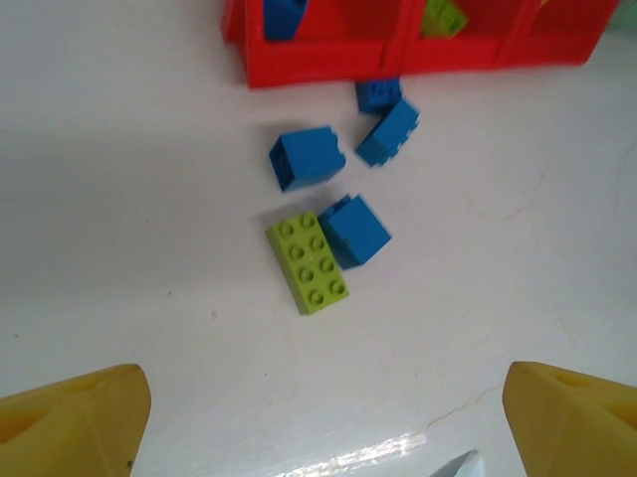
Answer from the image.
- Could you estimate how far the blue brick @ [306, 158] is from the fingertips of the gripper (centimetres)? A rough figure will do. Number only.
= 19
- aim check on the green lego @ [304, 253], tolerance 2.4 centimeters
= No.
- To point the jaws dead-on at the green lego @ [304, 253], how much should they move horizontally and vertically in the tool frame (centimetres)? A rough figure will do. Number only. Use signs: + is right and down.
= (-1, 5)
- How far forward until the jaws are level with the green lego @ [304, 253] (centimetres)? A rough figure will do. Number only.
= 15
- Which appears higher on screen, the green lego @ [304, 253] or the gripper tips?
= The green lego @ [304, 253].
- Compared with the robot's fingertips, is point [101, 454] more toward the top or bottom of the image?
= Bottom.
